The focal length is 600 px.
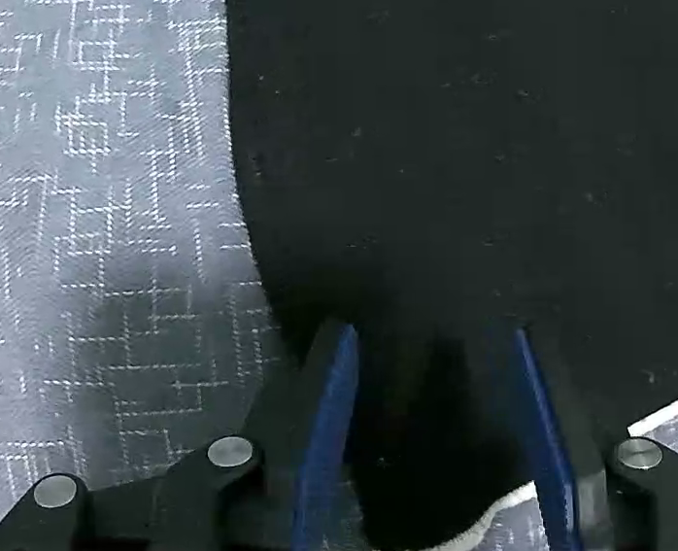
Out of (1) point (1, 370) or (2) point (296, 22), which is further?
(2) point (296, 22)

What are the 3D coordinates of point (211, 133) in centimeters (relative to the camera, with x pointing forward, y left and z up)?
(17.2, 3.9, 4.1)

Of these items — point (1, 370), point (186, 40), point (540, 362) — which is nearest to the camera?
point (540, 362)

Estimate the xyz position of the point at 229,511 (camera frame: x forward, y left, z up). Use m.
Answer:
(0.075, 0.015, -0.032)

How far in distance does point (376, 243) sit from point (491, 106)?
0.203ft

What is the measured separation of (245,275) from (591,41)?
15.3 centimetres

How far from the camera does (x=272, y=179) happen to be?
6.80 inches

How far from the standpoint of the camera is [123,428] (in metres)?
0.157

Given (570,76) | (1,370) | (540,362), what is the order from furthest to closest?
(570,76) > (1,370) > (540,362)

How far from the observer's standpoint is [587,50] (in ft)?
0.654

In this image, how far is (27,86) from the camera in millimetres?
154

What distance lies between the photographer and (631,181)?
0.199 m

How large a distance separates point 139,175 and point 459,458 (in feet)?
0.407

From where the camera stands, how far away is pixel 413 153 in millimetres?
181

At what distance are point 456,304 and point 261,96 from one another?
0.281 feet

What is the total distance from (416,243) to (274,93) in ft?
0.204

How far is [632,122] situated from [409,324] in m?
0.116

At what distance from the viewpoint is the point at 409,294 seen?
0.176 metres

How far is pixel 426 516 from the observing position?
17.0cm

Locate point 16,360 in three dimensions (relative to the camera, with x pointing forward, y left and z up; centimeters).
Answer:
(14.9, 9.0, -2.6)

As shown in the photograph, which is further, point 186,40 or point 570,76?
point 570,76

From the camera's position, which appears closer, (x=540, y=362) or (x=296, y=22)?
(x=540, y=362)

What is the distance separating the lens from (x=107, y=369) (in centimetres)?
15.7
